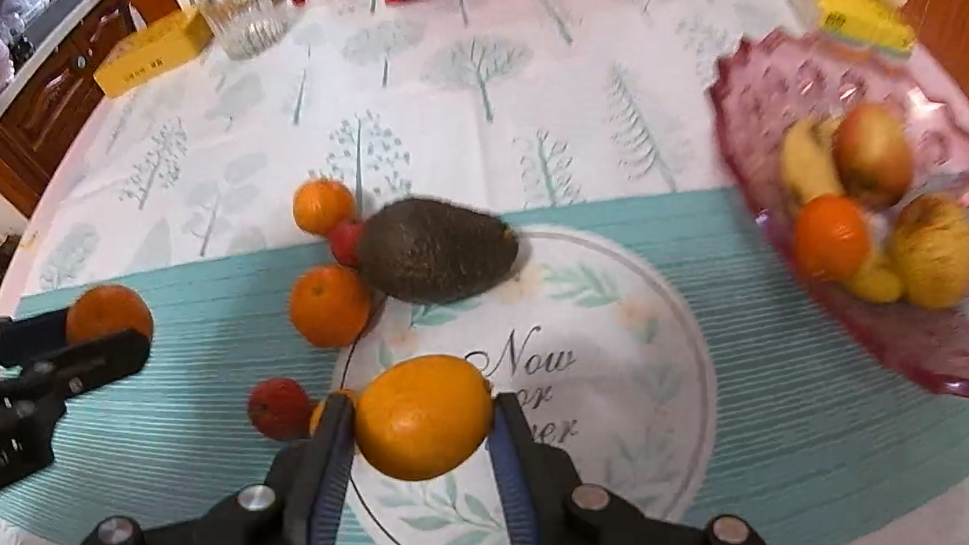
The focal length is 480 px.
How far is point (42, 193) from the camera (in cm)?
105.0
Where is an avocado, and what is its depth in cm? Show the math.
Pixel: (435, 252)
Edge pixels: (358, 237), (514, 270)
Apparent span = √((514 - 358)² + (270 - 237)²) = 159 px
Real span ≈ 8.5 cm
Depth = focal length · real span / apparent span = 480 · 8.5 / 159 = 25.7 cm
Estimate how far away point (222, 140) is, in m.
0.417
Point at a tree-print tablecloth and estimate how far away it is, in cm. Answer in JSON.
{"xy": [482, 71], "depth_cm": 37.8}
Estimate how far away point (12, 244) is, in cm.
110.1
